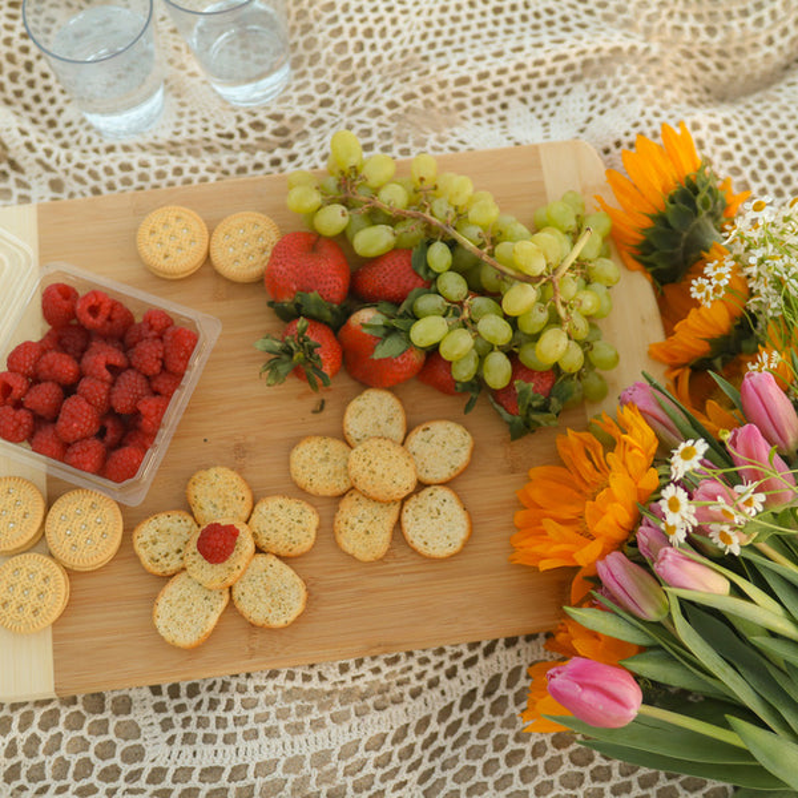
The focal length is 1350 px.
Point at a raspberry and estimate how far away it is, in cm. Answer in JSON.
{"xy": [76, 419], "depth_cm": 76.3}
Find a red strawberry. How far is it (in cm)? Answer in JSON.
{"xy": [366, 358], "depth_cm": 79.8}
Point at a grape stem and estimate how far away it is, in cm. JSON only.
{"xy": [443, 228], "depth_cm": 77.8}
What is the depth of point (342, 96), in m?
0.943
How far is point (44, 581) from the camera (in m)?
0.779
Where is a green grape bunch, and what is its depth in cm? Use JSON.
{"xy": [476, 271], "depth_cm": 80.0}
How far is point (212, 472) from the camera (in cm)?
79.9
